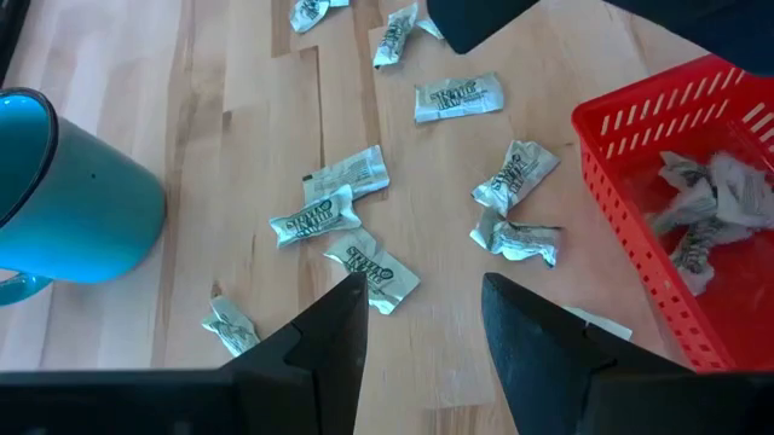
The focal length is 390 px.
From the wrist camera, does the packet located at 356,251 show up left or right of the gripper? Left.
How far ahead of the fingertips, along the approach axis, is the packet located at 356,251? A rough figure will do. 13 centimetres.
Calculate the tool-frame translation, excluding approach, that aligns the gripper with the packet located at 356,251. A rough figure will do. Left by 3 centimetres and down by 5 centimetres.
